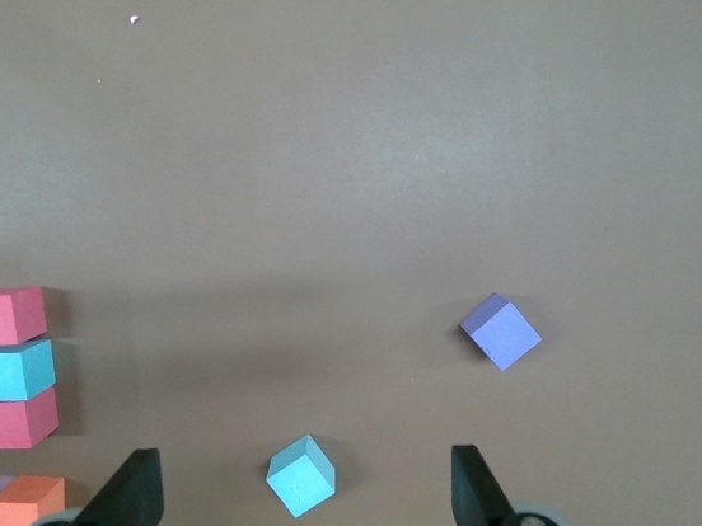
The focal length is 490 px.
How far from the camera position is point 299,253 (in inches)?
23.84

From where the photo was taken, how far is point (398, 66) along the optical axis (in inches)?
22.92

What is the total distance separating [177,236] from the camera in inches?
23.65

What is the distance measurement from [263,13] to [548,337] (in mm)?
523

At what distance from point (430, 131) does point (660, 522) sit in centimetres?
60.0

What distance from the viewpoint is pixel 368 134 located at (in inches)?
23.25

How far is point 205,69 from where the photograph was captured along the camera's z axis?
0.580 meters

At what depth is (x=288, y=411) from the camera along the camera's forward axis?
0.629m

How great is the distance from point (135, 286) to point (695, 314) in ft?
2.306

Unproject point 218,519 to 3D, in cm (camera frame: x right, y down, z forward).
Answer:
(-17.9, 34.5, 64.6)

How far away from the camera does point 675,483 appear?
2.122ft

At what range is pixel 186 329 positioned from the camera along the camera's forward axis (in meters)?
0.614

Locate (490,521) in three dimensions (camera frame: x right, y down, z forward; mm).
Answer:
(32, 60, 113)

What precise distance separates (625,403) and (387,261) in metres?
0.360

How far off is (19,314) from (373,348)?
427 mm

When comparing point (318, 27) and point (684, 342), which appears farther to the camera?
point (684, 342)

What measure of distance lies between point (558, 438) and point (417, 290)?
0.272m

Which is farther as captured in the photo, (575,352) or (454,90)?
(575,352)

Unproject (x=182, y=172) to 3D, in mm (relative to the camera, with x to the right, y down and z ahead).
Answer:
(-204, -110, 592)

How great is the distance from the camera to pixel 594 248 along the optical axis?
0.610m

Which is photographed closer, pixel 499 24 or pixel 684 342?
pixel 499 24
